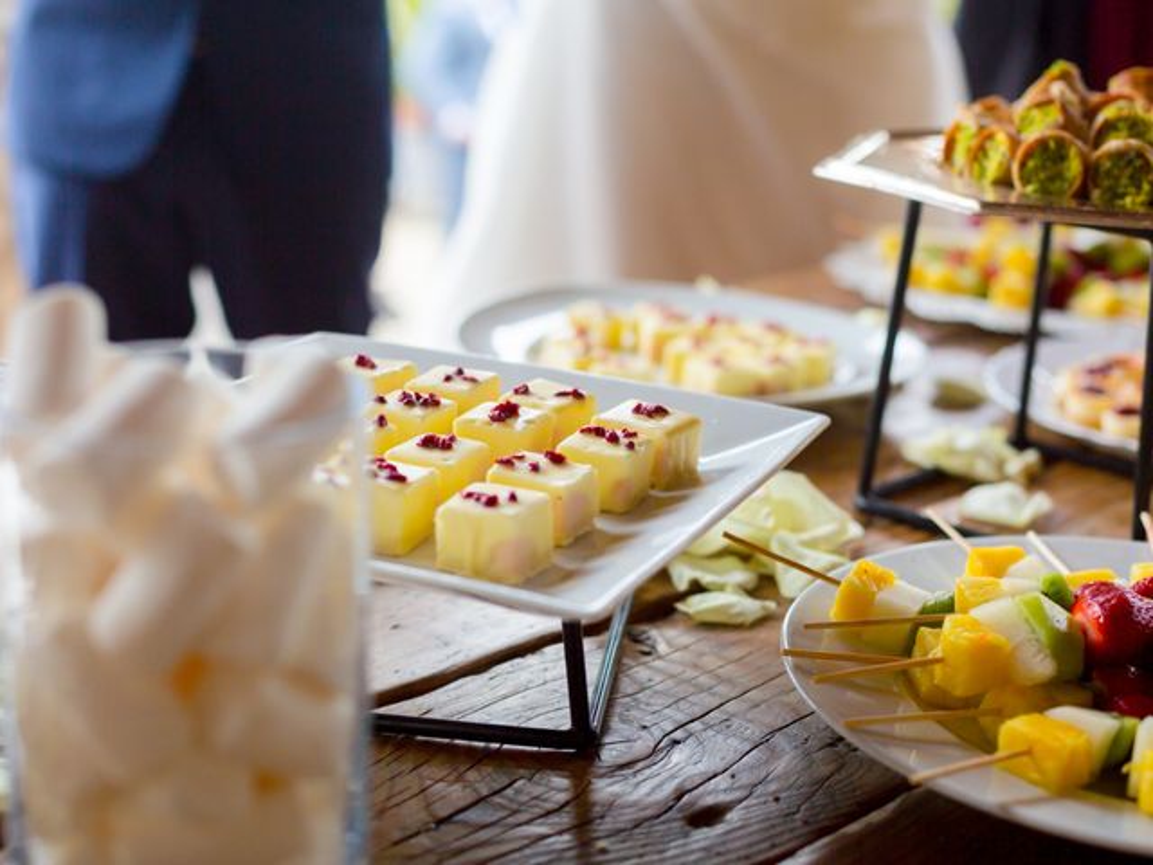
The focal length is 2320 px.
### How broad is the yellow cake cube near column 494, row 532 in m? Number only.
0.037

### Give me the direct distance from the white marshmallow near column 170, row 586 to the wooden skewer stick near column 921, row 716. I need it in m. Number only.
0.268

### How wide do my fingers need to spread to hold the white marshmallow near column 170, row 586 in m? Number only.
0.026

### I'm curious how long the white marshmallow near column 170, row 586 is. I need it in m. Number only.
0.044

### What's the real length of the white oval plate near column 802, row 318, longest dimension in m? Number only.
0.243

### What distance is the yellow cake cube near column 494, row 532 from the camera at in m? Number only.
0.733

